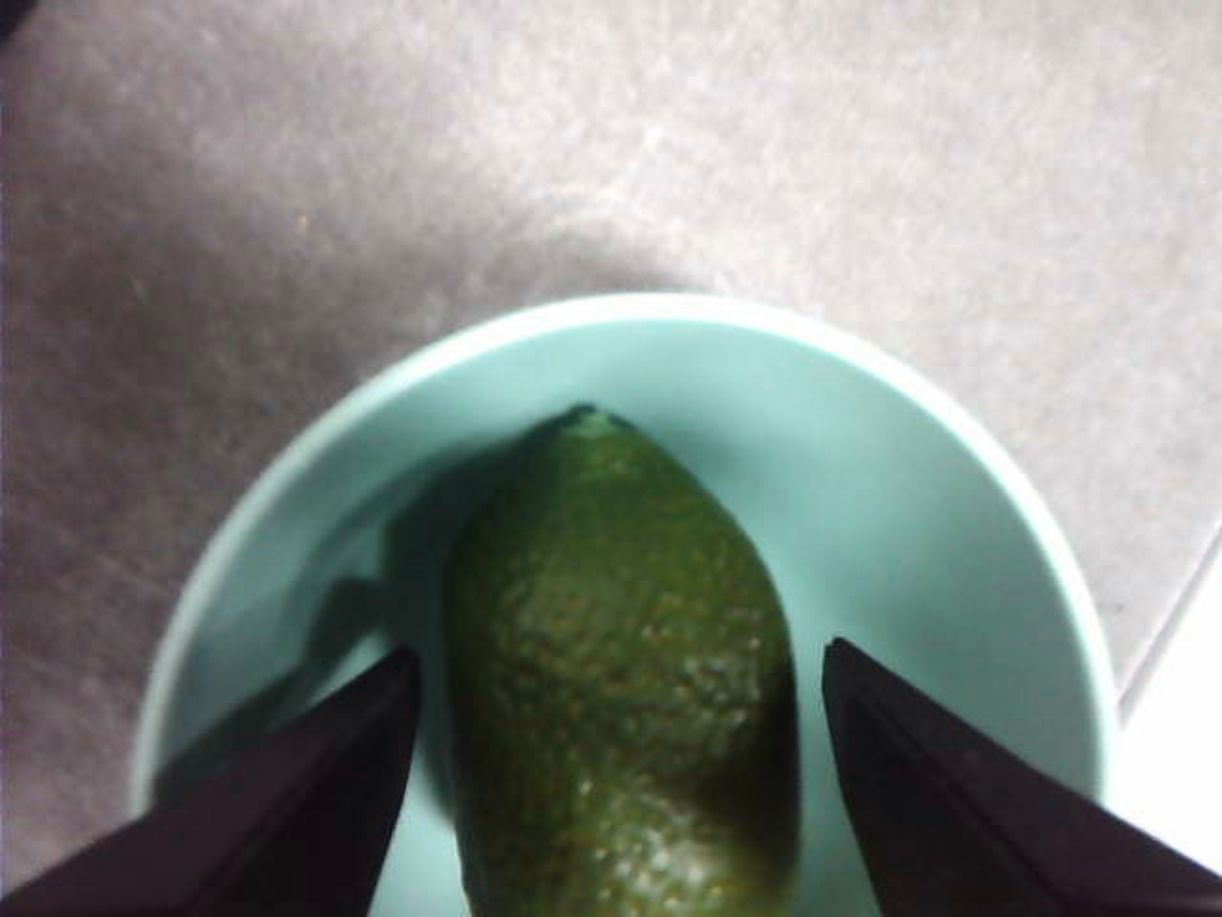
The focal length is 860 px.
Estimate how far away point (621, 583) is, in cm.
10.6
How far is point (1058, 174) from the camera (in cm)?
18.4
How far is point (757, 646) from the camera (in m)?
0.109
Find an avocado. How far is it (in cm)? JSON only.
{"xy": [621, 660], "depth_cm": 10.2}
